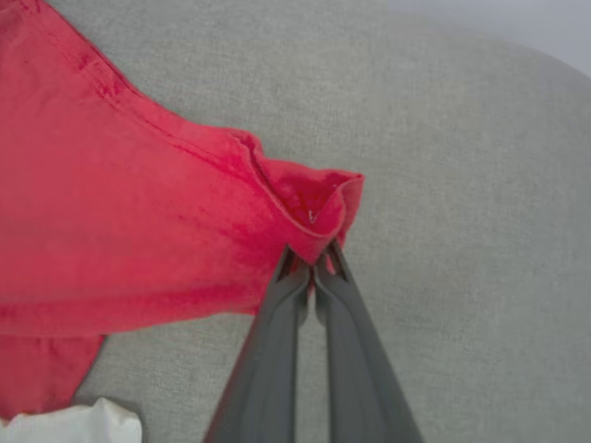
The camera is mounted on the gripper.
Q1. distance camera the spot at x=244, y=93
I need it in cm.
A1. 21.9

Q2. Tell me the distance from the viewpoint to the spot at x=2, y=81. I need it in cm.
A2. 20.1

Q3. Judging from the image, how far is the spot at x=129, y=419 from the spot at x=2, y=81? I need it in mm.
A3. 236

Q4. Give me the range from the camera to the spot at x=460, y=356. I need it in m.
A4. 0.206

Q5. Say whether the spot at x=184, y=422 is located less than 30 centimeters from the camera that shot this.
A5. Yes.

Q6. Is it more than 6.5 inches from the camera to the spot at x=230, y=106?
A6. Yes.

